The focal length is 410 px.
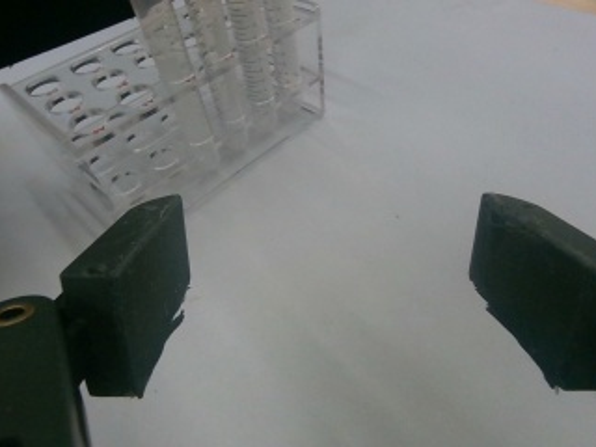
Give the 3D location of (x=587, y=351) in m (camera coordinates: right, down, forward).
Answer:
(0.051, 0.022, 0.070)

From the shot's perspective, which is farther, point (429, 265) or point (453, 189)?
point (453, 189)

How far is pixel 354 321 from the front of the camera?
0.589 ft

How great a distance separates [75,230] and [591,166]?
0.968ft

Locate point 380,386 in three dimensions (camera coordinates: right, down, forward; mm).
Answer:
(33, 65, 161)

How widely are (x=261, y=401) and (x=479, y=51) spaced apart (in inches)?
11.88

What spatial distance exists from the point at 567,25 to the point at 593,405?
31.3cm

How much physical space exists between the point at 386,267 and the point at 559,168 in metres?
0.122

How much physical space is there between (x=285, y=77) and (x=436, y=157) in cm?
10.4

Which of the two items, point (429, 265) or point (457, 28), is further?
point (457, 28)

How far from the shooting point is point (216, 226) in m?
0.223

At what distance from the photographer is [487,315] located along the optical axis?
0.175 metres

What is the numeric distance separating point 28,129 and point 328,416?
29.5 centimetres

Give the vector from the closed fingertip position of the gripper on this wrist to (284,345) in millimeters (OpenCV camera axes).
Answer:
(-16, 46, 63)

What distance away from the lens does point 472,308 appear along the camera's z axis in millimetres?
178

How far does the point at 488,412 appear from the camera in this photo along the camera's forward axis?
0.494 ft

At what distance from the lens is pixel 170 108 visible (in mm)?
193

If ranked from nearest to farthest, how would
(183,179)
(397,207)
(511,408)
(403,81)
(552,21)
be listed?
(511,408) < (397,207) < (183,179) < (403,81) < (552,21)

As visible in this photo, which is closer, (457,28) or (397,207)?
(397,207)

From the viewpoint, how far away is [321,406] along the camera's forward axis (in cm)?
15.8

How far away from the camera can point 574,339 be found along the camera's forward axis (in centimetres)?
7.0

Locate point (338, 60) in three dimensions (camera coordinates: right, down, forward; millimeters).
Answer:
(32, -132, 327)

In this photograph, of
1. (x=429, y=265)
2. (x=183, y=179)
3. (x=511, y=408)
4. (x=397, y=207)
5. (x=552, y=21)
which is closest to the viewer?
(x=511, y=408)

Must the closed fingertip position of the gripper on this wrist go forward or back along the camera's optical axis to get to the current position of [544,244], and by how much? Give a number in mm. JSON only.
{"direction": "back", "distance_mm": 38}

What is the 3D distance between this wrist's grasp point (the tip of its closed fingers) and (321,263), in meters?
0.090

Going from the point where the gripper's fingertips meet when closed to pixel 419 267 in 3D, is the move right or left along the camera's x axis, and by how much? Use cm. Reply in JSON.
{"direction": "right", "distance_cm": 4.9}

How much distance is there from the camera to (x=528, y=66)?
11.63 inches
